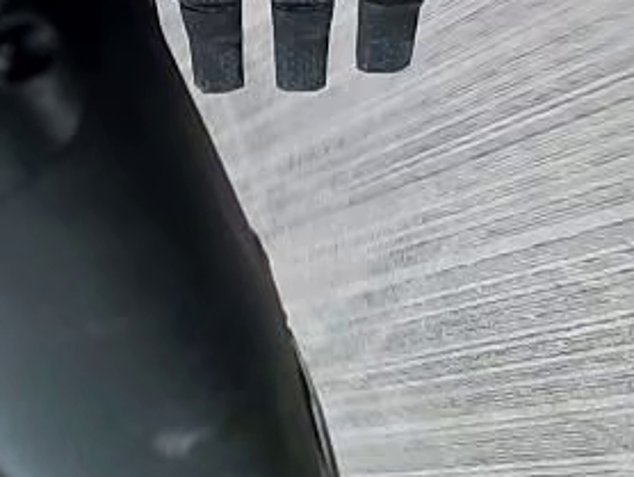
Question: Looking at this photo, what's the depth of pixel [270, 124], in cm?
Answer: It's about 84.7 centimeters away.

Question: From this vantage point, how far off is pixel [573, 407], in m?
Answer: The camera is 0.699 meters from pixel [573, 407].

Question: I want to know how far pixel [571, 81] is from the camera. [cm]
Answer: Estimated at 64.2 centimeters.

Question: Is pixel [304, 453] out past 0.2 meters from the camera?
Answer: no

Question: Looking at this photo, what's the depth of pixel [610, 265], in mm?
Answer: The camera is 655 millimeters from pixel [610, 265].

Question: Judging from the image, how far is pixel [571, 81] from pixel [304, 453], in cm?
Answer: About 62.0 centimeters.

